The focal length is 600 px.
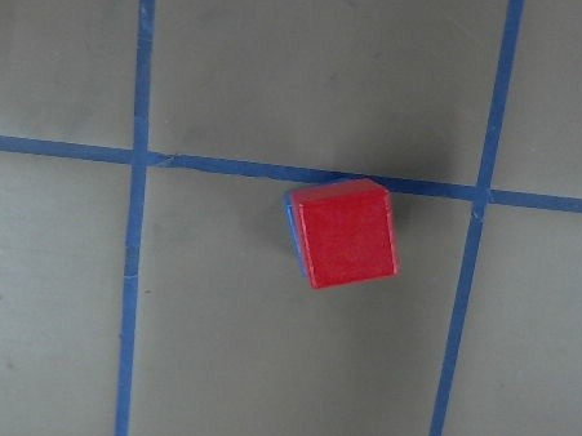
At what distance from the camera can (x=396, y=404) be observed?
1.477 ft

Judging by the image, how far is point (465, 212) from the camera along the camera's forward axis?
1.399ft

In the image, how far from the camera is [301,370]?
0.440 meters

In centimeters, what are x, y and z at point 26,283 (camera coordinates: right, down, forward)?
(-18.8, 4.6, 41.4)

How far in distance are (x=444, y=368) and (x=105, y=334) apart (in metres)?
0.252

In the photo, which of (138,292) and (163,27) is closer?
(163,27)

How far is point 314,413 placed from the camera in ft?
1.467

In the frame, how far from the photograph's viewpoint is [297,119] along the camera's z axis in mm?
407

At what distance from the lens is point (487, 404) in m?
0.455

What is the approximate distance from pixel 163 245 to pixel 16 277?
107 millimetres

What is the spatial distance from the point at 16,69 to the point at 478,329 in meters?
0.370

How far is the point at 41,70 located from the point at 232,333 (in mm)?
222

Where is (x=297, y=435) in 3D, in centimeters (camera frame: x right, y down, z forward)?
(0.5, 16.6, 44.9)

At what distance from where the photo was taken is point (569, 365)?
0.453 m

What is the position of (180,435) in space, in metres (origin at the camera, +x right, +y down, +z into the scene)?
(-0.084, 0.165, 0.443)

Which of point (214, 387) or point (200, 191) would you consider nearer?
point (200, 191)

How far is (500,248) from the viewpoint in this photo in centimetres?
43.3

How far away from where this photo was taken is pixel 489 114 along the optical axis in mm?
415

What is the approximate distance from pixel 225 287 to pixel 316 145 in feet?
0.391

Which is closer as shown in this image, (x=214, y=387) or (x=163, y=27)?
(x=163, y=27)

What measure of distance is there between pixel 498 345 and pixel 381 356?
0.288 ft
